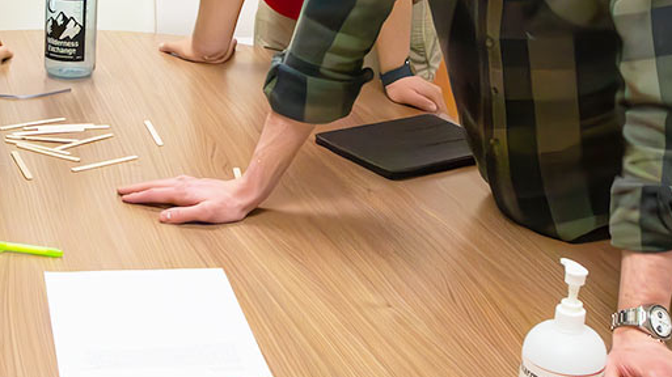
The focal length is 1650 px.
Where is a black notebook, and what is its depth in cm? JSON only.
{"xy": [402, 147], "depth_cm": 220.5}
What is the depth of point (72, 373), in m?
1.61
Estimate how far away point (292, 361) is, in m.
1.64
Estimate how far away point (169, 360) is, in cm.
163.3
